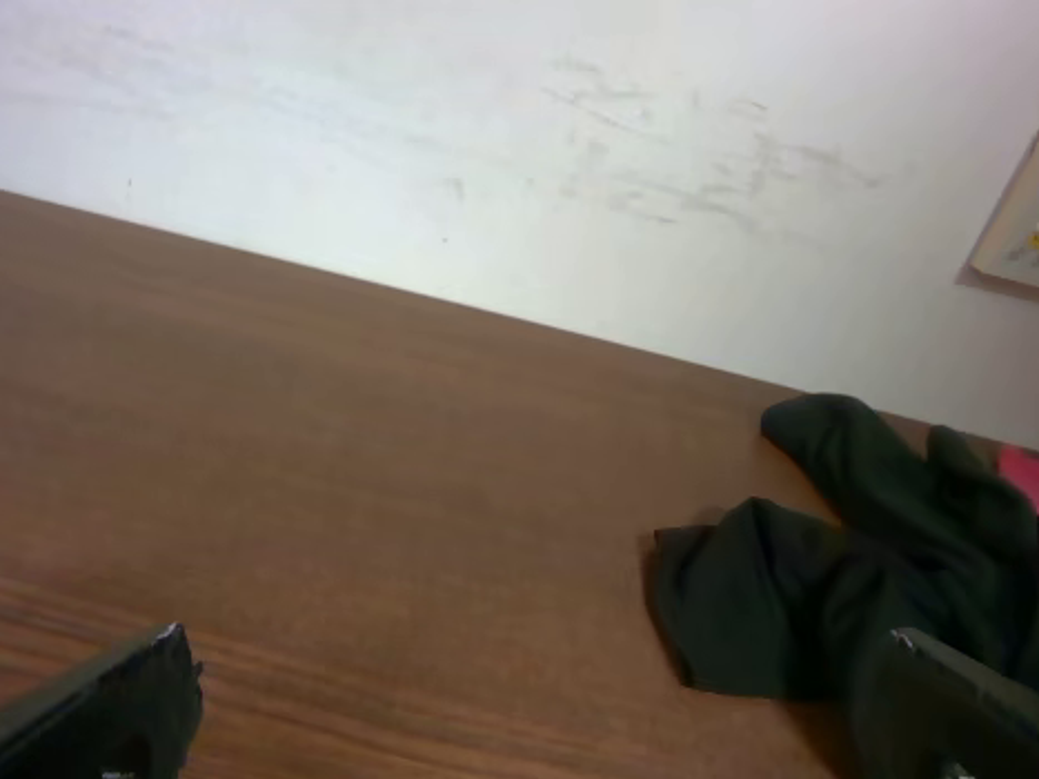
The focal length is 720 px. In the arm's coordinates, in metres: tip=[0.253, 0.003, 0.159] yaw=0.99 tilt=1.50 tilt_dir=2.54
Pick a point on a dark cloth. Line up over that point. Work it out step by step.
Dark cloth: pixel (788, 590)
Where the gripper would land: below the picture
Error right in the picture ≈ 0.166 m
Error up in the picture ≈ 0.203 m
Picture right, in the arm's axes = (cos(yaw), sin(yaw)) = (cos(0.99), sin(0.99)) = (0.549, 0.836)
Picture up, in the arm's axes = (-sin(yaw), cos(yaw)) = (-0.836, 0.549)
Move = error right × picture right + error up × picture up = 0.166 × (0.549, 0.836) + 0.203 × (-0.836, 0.549) = (-0.079, 0.250) m
Target = tip + move = (0.253, 0.003) + (-0.079, 0.250) = (0.174, 0.253) m
Distance to move = √((-0.079)² + 0.250²) = 0.262 m
Lined up before the move (within 0.02 m)? 0.262 ≥ 0.02, so no
